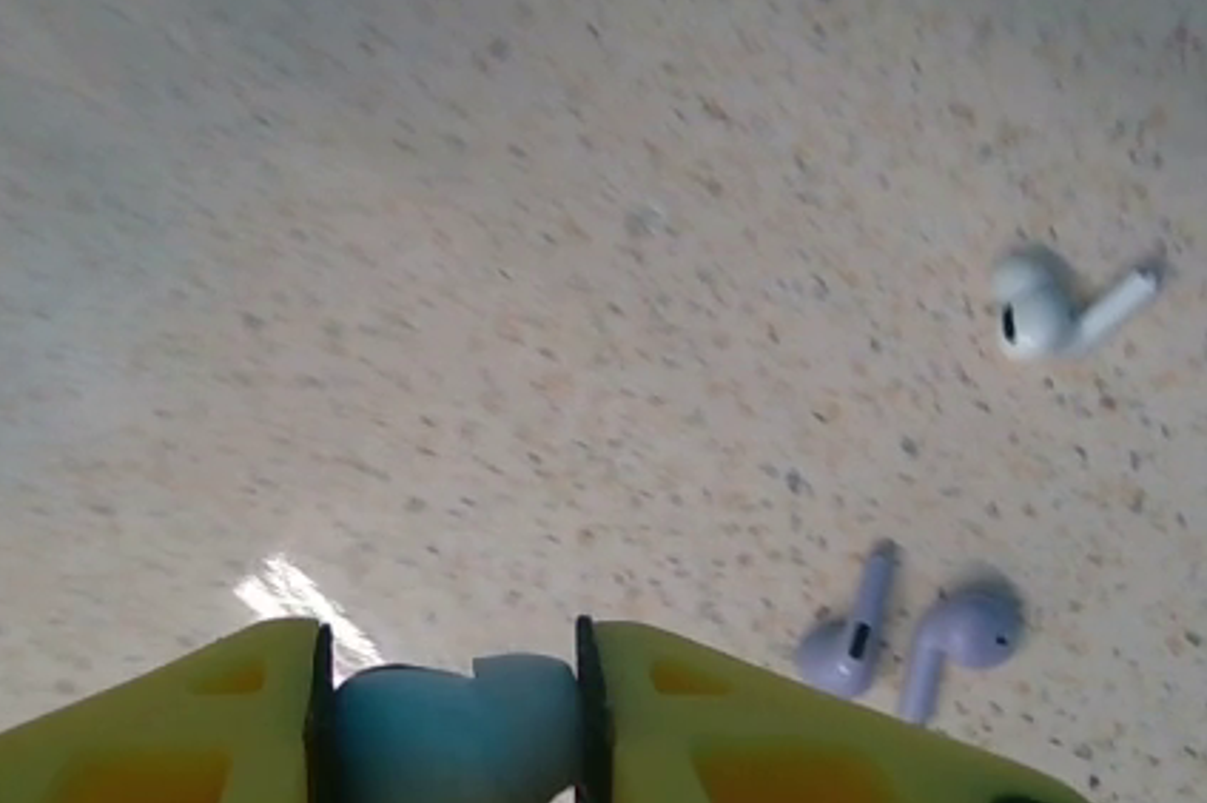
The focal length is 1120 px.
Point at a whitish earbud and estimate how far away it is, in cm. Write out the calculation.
Location: (1043, 326)
Edges: (999, 308), (1160, 290)
Size in the image = sqrt((1160 - 999)^2 + (308 - 290)^2) = 162 px
Real size: about 3.2 cm
Distance = focal length * real size / size in the image = 1120 * 3.2 / 162 = 22.1 cm
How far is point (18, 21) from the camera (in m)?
0.38
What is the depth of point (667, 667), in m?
0.08
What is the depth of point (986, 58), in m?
0.25
